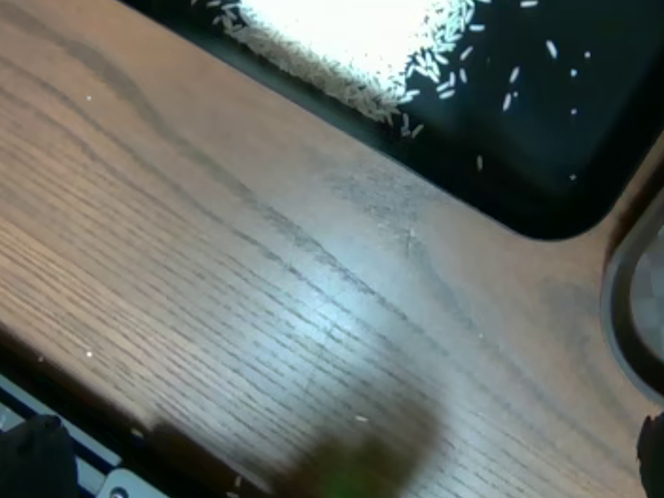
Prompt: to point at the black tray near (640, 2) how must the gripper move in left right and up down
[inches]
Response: 4.5 in right, 1.8 in up.

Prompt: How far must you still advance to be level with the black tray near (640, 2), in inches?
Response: 7.3 in.

